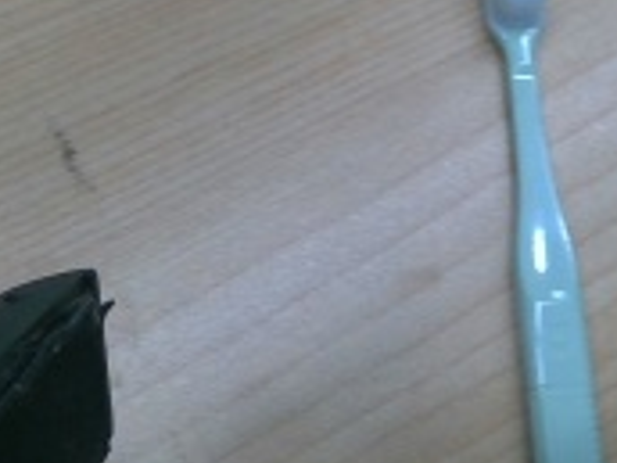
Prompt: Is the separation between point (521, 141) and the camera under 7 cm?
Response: Nope.

